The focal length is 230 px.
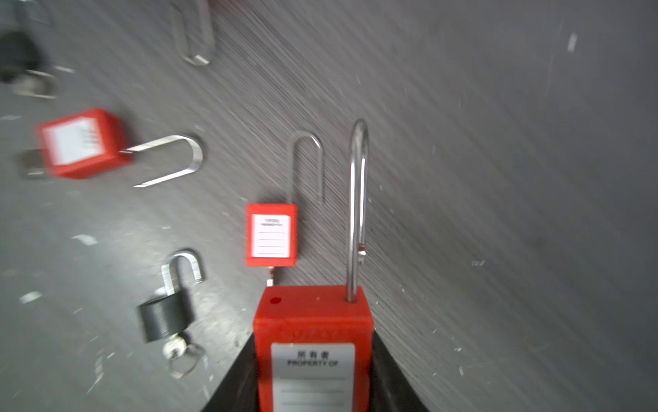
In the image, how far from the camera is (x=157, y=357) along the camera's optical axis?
19.2cm

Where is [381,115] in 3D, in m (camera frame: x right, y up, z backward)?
(0.059, 0.076, -0.205)

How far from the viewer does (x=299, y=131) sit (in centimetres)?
19.9

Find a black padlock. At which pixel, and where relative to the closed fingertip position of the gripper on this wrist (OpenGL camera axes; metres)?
(165,317), offset (-0.115, -0.030, -0.086)

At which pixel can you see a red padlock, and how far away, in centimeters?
(313, 313), 7.5 centimeters

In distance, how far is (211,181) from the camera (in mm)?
197

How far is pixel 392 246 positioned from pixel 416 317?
61mm

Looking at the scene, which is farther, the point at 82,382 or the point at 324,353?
the point at 82,382

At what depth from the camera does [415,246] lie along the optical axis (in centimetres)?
20.3

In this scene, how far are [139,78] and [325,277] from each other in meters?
0.22

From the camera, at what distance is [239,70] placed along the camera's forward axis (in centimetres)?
20.0

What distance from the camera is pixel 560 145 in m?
0.21

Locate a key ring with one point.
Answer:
[176, 348]

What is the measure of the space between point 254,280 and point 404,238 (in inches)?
5.28

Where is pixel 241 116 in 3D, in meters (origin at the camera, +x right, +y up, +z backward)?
(-0.063, 0.073, -0.199)

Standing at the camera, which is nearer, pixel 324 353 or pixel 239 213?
pixel 324 353

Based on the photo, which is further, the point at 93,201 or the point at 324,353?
the point at 93,201

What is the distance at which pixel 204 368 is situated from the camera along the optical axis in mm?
193

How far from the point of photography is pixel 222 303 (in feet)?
0.64

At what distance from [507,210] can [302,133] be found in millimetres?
195
